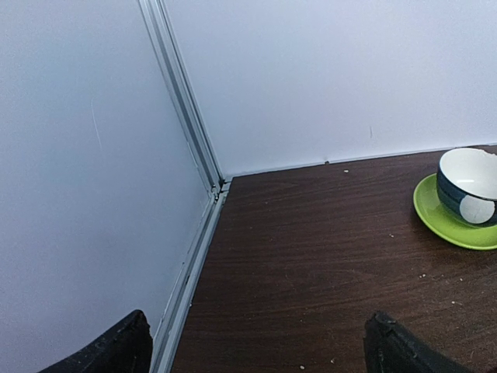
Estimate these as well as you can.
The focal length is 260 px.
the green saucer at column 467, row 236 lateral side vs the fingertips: right
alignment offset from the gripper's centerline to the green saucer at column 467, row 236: right by 9 inches; down by 2 inches
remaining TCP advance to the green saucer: 5 inches
